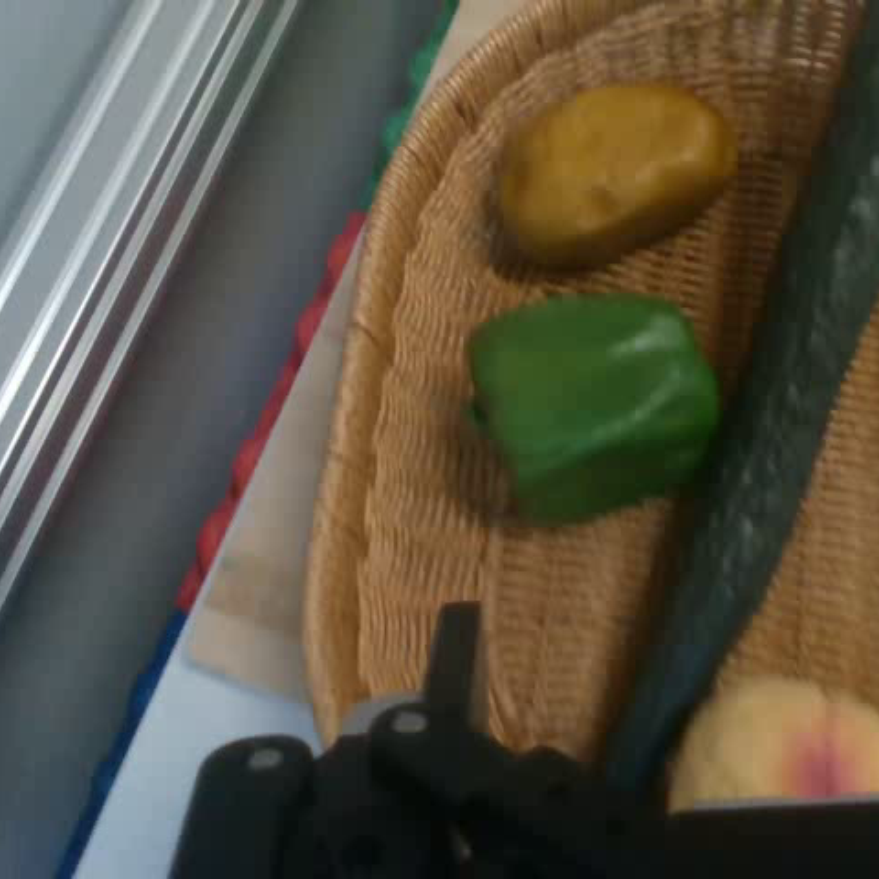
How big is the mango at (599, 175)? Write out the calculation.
Physical size ≈ 8.8 cm
Endpoints: (503, 224), (720, 115)
Size in the image = √((720 − 503)² + (224 − 115)²) = 243 px
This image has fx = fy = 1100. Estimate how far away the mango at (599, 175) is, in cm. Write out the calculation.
Depth = focal length × physical size / size in the image = 1100 × 8.8 / 243 = 39.8 cm
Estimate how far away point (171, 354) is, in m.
0.68
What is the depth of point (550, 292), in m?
0.44
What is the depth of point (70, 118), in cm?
59.1
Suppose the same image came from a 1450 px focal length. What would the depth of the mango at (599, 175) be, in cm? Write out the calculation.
Depth = focal length × physical size / size in the image = 1450 × 8.8 / 243 = 52.5 cm
